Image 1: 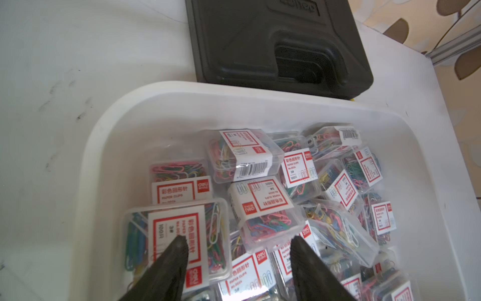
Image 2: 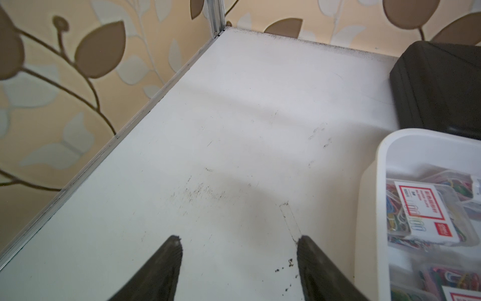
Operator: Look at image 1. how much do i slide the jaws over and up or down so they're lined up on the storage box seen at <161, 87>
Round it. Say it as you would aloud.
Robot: five centimetres to the left, seven centimetres up
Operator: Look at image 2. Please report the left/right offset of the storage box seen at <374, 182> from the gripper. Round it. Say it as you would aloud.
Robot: thirteen centimetres to the right
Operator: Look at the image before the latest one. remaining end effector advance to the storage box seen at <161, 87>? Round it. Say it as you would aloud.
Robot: five centimetres
